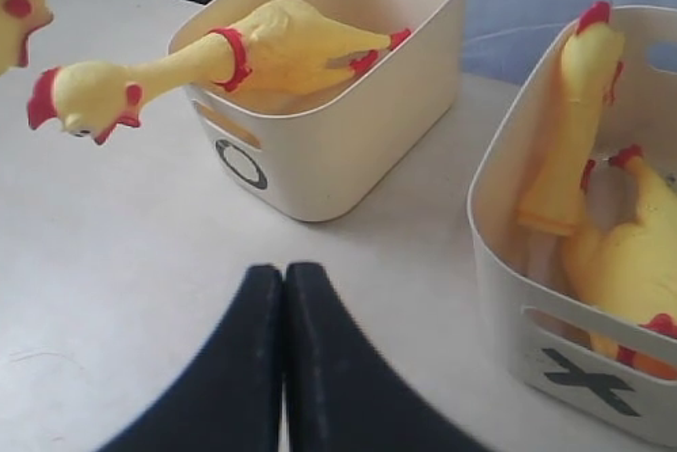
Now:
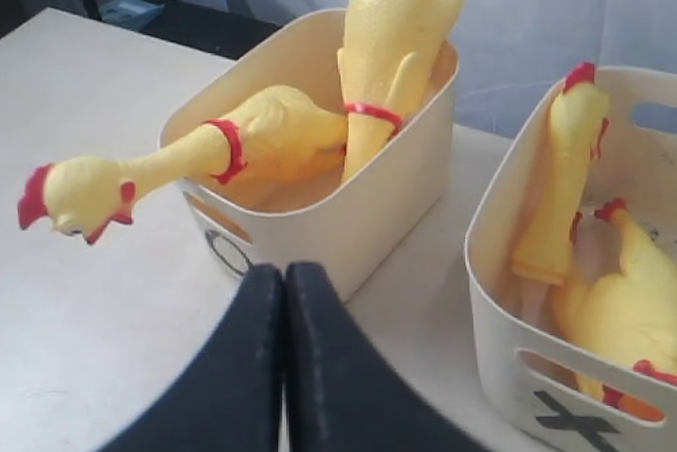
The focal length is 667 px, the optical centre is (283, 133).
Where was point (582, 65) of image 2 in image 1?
[596, 5]
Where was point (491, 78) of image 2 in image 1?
[499, 22]
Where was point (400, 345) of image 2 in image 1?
[403, 301]
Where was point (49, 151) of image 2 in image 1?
hidden
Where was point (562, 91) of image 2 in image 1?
[574, 33]
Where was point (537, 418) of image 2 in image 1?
[546, 374]
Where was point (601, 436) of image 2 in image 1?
[614, 393]
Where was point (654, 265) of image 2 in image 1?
[672, 214]
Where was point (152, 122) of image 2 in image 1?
hidden
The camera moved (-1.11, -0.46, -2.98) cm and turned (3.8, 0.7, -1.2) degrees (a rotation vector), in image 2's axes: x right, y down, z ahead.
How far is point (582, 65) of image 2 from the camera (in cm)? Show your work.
In image 1: (596, 5)
Lens distortion: small
Without the rotation = (596, 5) rotated by (-3.8, -0.7, 1.2) degrees = (585, 57)
Parallax in y = 57 − 65 = -8 px, too small to triangulate
Depth ≈ 51.2 cm
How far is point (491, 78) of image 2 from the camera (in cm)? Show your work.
In image 1: (499, 22)
Lens distortion: small
Without the rotation = (499, 22) rotated by (-3.8, -0.7, 1.2) degrees = (490, 72)
Parallax in y = 72 − 78 = -6 px, too small to triangulate
Depth ≈ 84.1 cm
